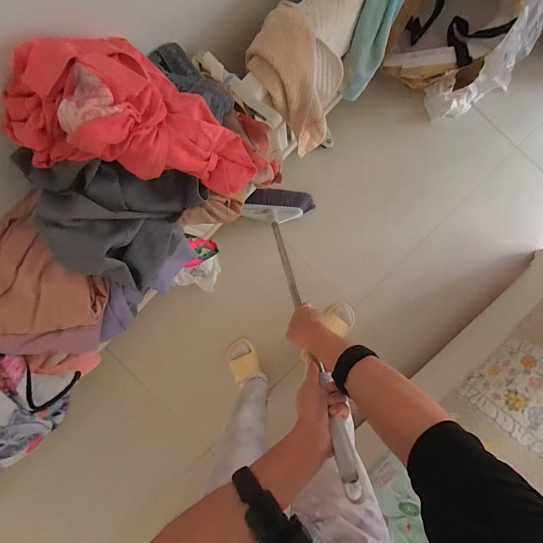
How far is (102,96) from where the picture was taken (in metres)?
0.349

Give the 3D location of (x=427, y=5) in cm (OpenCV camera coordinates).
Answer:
(39.4, -67.5, 73.8)

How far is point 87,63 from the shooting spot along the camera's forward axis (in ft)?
1.120

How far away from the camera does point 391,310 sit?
1047 millimetres

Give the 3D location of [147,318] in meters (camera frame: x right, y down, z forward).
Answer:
(-0.492, 0.186, 1.140)

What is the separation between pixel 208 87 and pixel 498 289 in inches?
41.15

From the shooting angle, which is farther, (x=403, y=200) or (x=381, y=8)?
(x=403, y=200)

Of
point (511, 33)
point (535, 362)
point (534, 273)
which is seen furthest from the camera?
point (534, 273)

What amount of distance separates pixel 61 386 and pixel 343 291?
85.4 cm

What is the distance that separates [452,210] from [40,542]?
86.75 inches

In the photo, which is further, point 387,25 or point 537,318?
point 537,318

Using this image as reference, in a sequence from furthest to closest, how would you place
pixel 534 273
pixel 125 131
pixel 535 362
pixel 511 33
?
pixel 534 273 > pixel 511 33 > pixel 535 362 > pixel 125 131

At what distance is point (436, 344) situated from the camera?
3.292 feet

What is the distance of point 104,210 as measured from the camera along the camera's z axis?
449mm

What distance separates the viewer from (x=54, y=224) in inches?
16.06

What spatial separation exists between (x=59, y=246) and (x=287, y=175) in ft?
2.552

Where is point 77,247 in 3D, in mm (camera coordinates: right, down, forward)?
(-284, -36, 415)

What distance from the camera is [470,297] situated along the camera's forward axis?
3.270ft

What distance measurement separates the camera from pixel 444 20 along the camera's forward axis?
2.508ft

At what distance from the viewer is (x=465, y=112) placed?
0.972 metres

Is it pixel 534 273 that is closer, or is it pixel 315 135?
pixel 315 135

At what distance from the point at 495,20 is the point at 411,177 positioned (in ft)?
1.420

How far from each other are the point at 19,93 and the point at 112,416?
1253 millimetres
